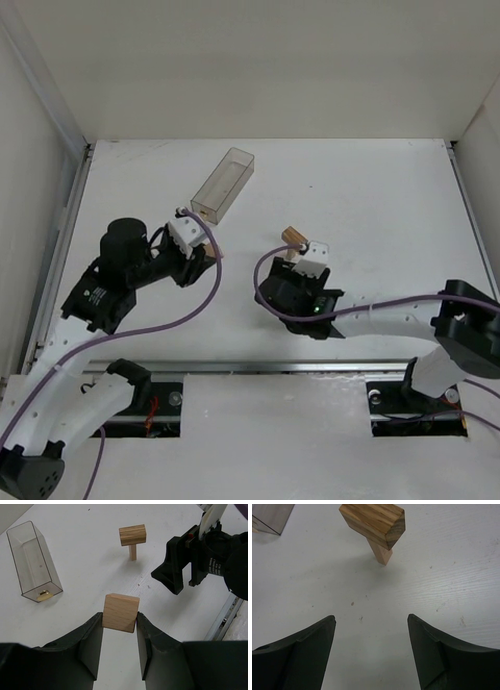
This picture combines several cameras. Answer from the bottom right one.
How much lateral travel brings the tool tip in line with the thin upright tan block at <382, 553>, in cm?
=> right: 1.3 centimeters
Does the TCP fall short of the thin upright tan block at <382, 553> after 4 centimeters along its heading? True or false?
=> true
